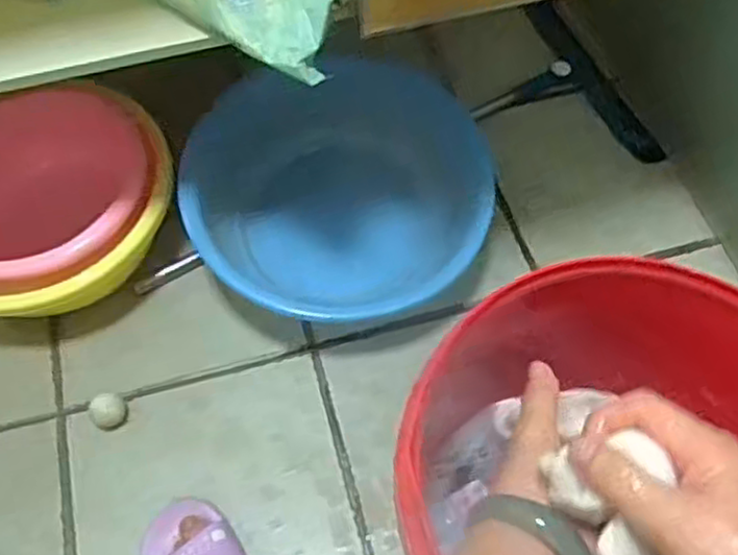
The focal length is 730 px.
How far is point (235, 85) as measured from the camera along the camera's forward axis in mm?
940

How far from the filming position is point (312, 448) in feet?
2.709

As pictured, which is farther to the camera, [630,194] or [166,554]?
[630,194]

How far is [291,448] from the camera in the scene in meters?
0.828

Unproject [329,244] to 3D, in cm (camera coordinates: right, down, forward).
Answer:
(-5.3, -4.4, 97.5)

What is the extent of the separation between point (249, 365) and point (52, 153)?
14.06 inches

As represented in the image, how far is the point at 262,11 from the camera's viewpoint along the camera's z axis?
0.596 metres

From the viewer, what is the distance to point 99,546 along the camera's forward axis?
76.9cm

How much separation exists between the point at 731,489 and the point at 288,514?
56.8cm

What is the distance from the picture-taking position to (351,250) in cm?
97.1

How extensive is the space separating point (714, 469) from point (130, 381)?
0.703 meters

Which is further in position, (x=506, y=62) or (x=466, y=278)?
(x=506, y=62)

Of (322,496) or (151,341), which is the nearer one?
(322,496)

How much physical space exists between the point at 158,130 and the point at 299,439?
16.36 inches

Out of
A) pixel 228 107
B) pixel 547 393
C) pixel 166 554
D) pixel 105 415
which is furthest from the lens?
pixel 228 107

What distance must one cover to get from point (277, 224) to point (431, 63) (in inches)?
14.23

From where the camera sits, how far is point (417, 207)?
3.129 ft

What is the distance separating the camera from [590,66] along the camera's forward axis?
1.115 meters

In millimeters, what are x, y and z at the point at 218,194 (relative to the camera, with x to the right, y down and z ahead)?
(-197, -108, 948)

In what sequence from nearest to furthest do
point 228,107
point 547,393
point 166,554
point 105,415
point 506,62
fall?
point 547,393 → point 166,554 → point 105,415 → point 228,107 → point 506,62

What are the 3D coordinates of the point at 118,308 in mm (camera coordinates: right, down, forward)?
(-313, 38, 904)

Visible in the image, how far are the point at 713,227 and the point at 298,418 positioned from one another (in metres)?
0.608

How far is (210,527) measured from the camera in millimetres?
740
